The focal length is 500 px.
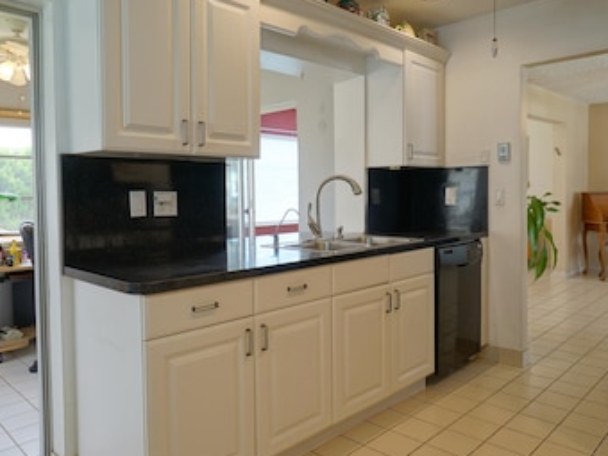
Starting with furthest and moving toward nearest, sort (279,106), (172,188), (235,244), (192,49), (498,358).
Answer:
1. (279,106)
2. (498,358)
3. (235,244)
4. (172,188)
5. (192,49)

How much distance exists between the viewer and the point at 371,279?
253 cm

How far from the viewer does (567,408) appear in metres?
2.74

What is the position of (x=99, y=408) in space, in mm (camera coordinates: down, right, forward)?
(687, -776, 1976)

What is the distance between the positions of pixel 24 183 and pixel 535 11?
14.4 feet

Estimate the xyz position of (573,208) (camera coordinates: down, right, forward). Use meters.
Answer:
(-0.27, 3.72, 6.81)

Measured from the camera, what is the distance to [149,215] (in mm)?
2384

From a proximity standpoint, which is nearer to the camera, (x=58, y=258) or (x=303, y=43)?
(x=58, y=258)

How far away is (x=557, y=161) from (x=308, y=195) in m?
3.96

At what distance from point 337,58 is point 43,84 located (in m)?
1.75

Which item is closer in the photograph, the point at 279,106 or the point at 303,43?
the point at 303,43

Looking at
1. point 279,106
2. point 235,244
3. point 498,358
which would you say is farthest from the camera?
point 279,106

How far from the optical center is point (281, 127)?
5.99 m

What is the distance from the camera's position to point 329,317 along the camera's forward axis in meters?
2.31

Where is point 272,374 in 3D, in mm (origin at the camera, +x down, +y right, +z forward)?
(596, -123, 2079)

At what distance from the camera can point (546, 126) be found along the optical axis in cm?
652

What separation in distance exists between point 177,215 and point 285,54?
112 centimetres

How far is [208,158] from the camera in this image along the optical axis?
2.48 meters

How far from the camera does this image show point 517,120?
10.8 ft

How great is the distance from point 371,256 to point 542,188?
195 inches

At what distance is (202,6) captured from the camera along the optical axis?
2.11m

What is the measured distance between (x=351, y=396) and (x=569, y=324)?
9.60 ft

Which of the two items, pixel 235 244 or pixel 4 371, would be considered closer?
pixel 235 244
